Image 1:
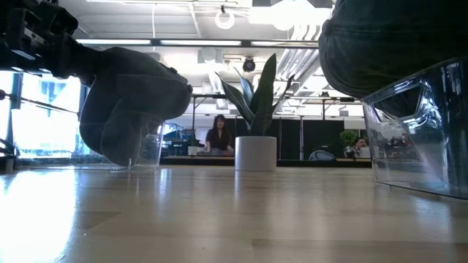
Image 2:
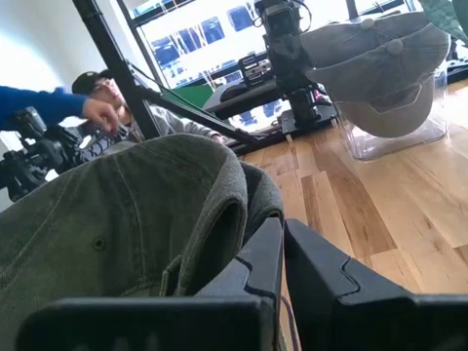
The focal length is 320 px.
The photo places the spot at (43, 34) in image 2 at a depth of 2.83 m.
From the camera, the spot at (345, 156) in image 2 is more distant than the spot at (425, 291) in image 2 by 0.28 m.
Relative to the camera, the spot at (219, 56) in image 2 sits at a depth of 3.36 m.
